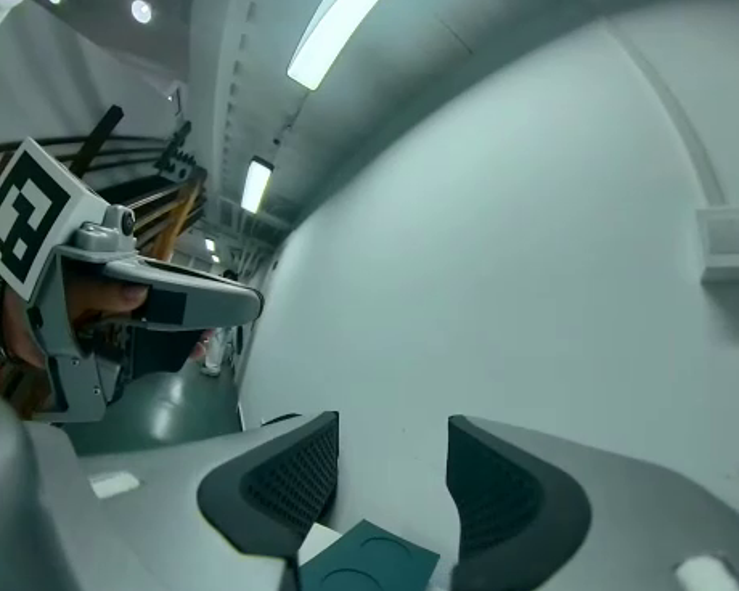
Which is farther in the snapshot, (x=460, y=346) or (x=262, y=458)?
(x=460, y=346)

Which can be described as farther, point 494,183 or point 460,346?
point 494,183

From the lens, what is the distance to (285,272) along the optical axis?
2293 millimetres

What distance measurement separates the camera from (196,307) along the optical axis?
0.440 ft

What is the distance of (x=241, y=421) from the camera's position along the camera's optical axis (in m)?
1.980

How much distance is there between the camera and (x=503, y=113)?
0.530 m

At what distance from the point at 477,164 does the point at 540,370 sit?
53.5cm

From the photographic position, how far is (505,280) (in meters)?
0.400

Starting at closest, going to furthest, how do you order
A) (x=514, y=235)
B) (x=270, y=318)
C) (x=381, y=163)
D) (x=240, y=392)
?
1. (x=514, y=235)
2. (x=381, y=163)
3. (x=270, y=318)
4. (x=240, y=392)

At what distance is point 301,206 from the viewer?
299.1cm

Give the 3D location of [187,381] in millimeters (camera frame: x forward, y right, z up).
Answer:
(2483, -2190, -1006)

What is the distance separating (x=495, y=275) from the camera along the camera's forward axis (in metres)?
0.422

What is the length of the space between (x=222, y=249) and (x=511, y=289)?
5350mm

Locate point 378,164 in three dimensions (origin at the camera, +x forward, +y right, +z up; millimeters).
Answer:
(1215, 37, 706)

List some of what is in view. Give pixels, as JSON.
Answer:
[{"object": "box", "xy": [352, 588]}]

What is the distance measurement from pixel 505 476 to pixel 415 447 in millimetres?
460

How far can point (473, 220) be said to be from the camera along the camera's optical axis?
517mm

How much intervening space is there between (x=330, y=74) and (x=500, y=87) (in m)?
1.121
